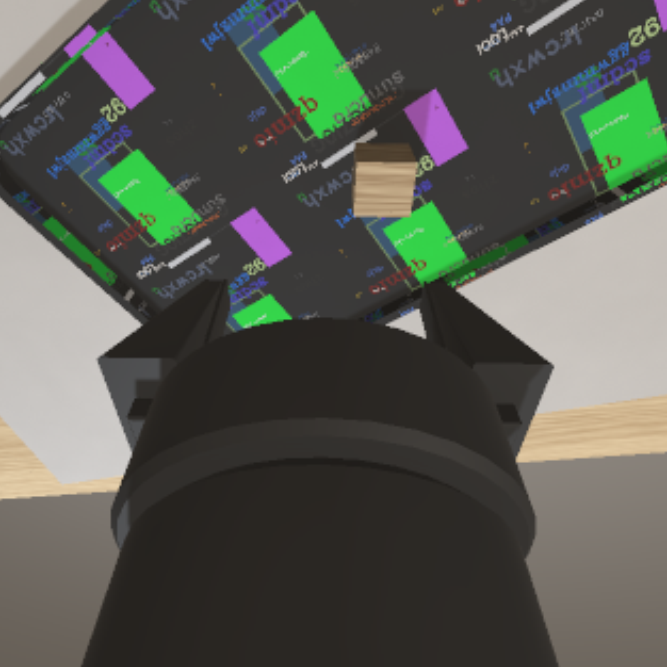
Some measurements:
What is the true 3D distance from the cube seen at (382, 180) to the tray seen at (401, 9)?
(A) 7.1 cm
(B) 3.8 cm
A
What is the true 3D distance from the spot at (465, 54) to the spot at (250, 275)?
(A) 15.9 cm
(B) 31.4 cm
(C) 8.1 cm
A
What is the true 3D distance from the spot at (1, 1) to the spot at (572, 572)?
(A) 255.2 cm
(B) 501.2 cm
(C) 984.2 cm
A
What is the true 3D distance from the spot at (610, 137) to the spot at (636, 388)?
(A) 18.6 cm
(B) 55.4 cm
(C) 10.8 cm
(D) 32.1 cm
A
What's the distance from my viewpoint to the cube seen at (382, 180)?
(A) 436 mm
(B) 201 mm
B
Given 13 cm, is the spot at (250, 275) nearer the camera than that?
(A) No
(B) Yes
A
